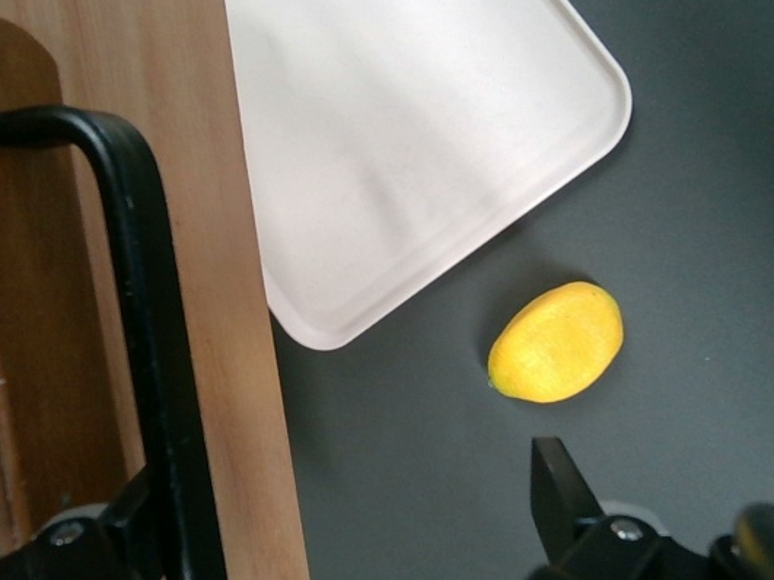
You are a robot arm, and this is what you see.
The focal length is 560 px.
Depth to the thin dark bar handle located at (143, 283), please. About 11.1cm.
Verify: width of the yellow lemon located at (557, 343) > 3cm? Yep.
Length of the yellow lemon located at (557, 343) (longest side)? About 8.1cm.
Quick one: depth of the cream tray located at (404, 123)? About 35.6cm.
